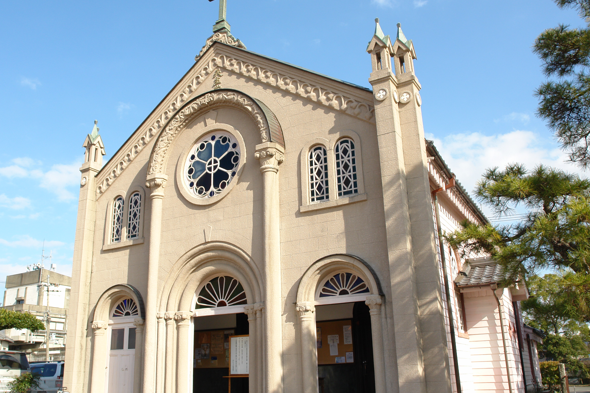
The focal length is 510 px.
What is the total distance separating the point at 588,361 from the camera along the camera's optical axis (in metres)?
60.7

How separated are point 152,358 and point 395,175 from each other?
8.69 m

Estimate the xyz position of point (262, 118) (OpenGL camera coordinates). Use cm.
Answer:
(-96, 225, -1488)

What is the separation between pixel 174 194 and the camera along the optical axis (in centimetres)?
1634

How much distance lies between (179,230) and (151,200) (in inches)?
60.2

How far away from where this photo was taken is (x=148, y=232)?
1660cm

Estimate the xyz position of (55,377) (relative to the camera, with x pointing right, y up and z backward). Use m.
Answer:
(-11.08, -8.39, -22.95)

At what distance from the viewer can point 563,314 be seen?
30.7 feet

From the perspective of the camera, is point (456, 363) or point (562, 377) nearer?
point (456, 363)

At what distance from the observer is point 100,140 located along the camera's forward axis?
762 inches

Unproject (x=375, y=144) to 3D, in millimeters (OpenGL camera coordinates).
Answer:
(2068, 1326, -13393)

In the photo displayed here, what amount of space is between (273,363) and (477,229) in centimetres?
594

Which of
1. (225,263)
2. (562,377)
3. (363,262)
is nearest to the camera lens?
(363,262)

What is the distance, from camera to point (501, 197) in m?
9.79

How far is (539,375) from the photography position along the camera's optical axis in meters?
27.6

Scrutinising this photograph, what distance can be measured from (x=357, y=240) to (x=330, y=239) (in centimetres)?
74

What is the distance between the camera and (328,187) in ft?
45.4

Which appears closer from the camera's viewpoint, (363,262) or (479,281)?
(363,262)

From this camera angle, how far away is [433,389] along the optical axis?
448 inches

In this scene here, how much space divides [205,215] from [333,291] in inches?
186

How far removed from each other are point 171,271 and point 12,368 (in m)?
12.7

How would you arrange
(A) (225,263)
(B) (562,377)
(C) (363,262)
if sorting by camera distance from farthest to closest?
(B) (562,377) > (A) (225,263) > (C) (363,262)
